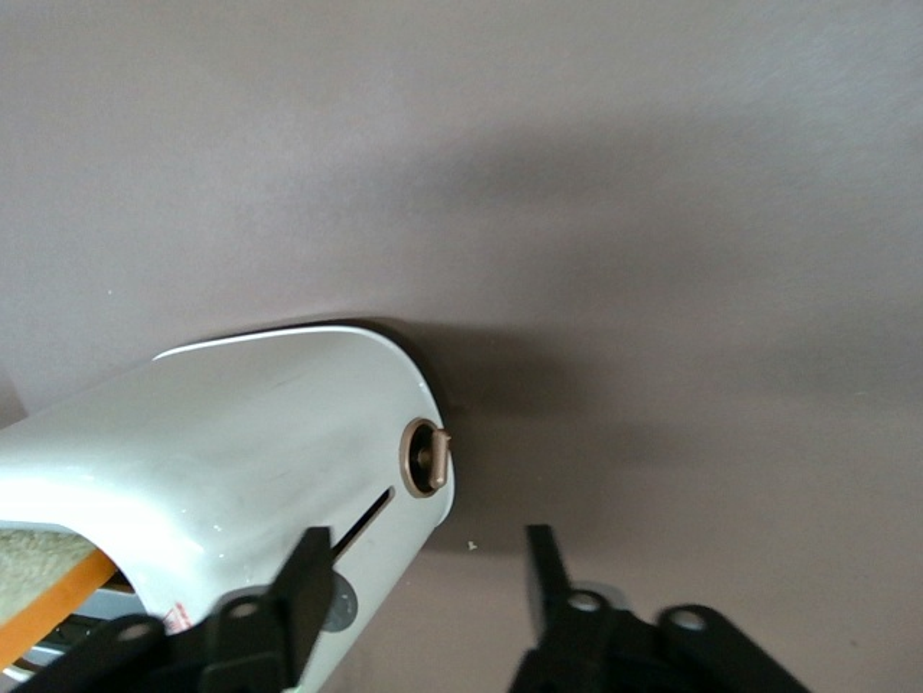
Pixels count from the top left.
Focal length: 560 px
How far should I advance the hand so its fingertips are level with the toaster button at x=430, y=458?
0.126 m
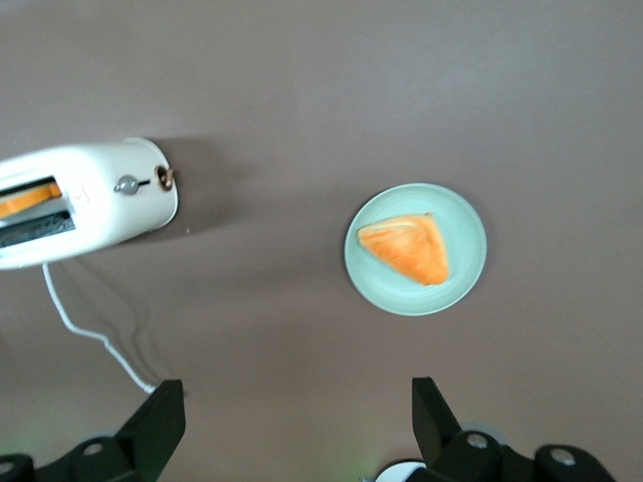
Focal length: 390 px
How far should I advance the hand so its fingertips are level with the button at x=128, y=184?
0.311 m
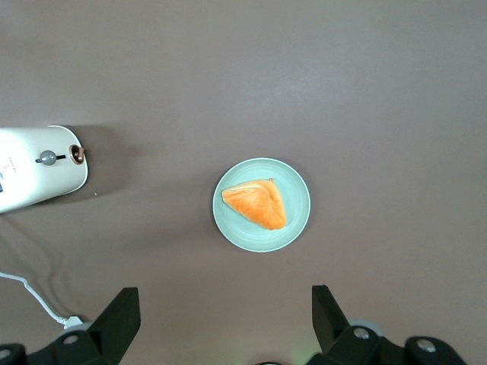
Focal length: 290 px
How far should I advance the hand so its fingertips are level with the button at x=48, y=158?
0.316 m
